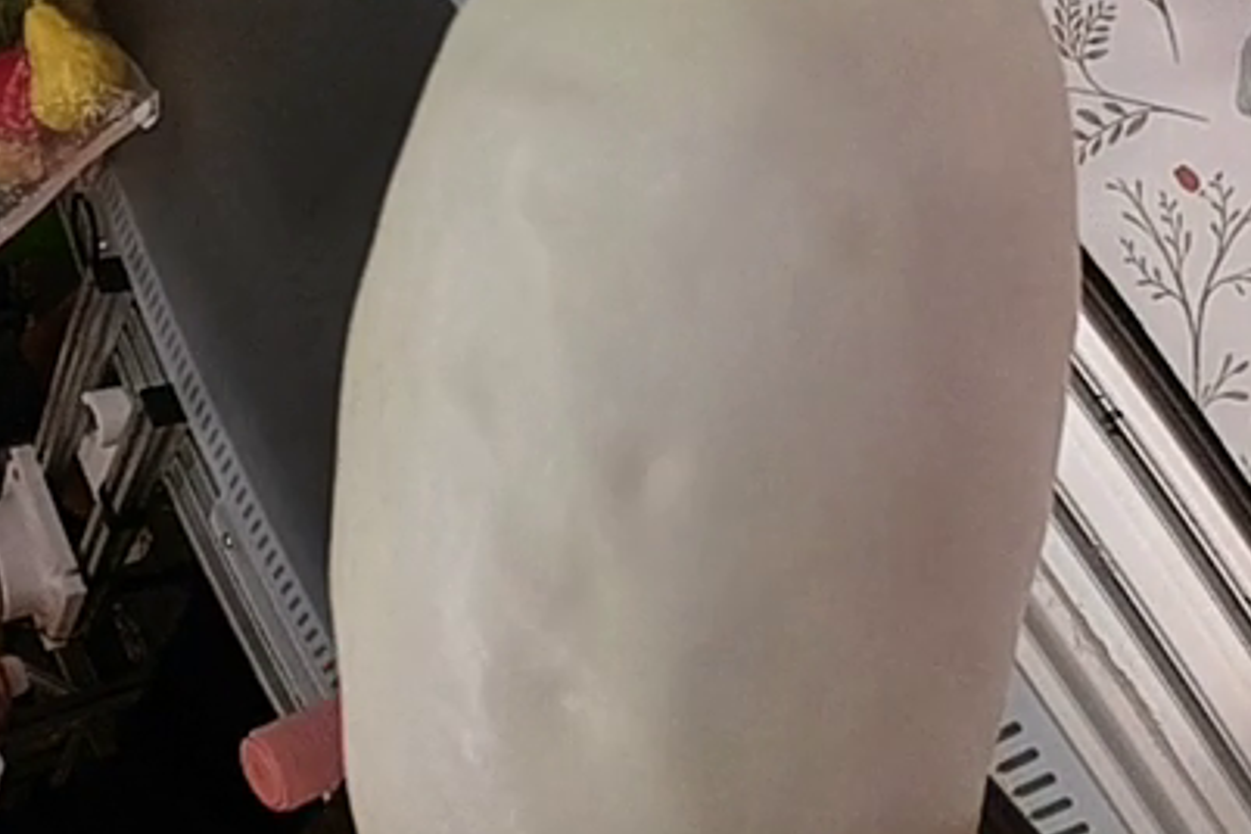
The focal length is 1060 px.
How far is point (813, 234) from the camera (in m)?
0.06
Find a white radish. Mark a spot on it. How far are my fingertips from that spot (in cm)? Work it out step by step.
Where the fingertips would meet: at (664, 813), depth ~ 9.3 cm
White radish: at (704, 368), depth ~ 6.3 cm
Forward = object depth - fingertip depth = 6.3 - 9.3 = -3.0 cm
Right of the fingertips ~ 0.2 cm
Down from the fingertips ~ -4.7 cm
Straight-line distance = sqrt(forward**2 + right**2 + down**2) = sqrt((-3.0)**2 + 0.2**2 + (-4.7)**2) = 5.6 cm
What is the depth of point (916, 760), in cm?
6.6
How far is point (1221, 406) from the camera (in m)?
0.27
